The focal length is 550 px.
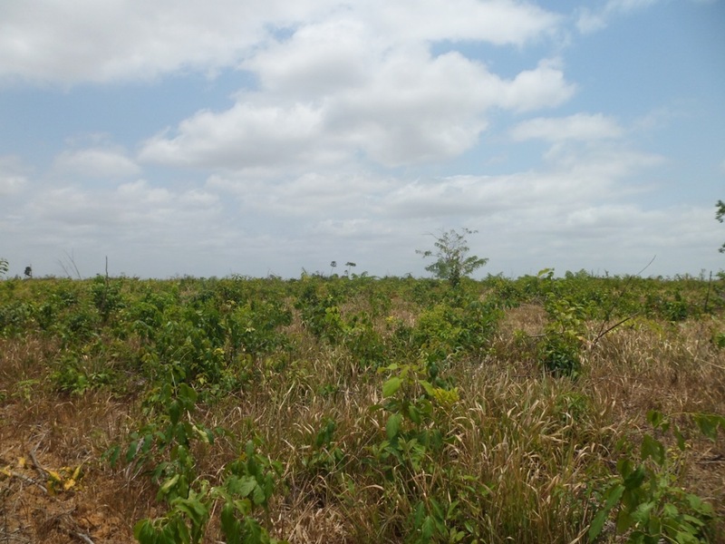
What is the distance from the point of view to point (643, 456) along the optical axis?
283 centimetres

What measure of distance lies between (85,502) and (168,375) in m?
1.68

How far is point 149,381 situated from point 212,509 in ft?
8.23

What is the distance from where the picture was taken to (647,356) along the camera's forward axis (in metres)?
6.79

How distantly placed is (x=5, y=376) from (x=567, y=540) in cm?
628

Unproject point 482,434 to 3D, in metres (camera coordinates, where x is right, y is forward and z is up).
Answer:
(1.03, 4.74, -1.39)

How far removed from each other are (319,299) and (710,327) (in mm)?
6272

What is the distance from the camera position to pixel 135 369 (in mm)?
6914

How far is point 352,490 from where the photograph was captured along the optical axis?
4320mm

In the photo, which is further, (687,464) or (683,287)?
(683,287)

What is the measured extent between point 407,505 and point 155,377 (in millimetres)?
3486

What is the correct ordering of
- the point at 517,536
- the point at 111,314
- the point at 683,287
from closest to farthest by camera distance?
1. the point at 517,536
2. the point at 111,314
3. the point at 683,287

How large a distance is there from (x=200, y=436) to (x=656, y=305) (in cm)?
944

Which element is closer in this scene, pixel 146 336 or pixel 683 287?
pixel 146 336

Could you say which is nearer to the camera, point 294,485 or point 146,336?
point 294,485

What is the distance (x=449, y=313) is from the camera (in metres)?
8.20

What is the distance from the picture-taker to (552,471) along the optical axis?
14.3 feet

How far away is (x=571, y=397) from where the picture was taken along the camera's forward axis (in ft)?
17.4

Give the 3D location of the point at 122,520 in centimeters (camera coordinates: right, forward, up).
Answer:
(-182, 421, -189)

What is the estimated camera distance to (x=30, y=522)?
4.04 metres

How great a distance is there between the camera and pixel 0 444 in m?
4.98

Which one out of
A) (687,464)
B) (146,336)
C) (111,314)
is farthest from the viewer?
(111,314)

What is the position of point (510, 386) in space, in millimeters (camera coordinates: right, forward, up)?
(1503, 5625, -1163)
